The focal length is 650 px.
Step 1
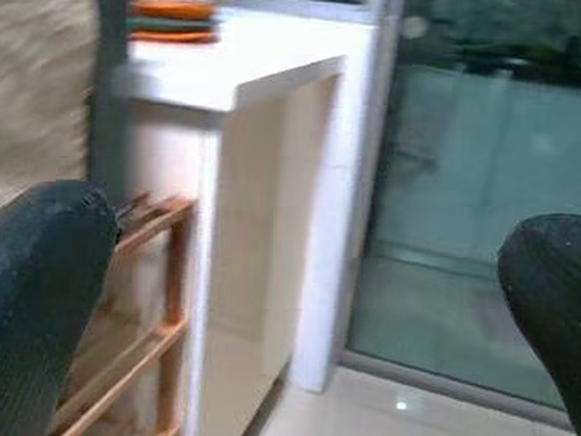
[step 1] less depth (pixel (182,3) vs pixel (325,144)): pixel (182,3)
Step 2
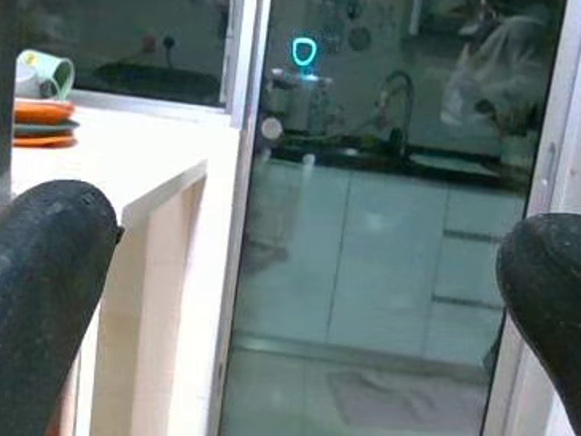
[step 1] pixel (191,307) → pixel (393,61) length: 65.2 cm
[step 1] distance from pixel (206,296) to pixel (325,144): 42.4 cm
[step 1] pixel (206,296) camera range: 85.5 cm
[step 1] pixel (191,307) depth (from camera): 85.7 cm
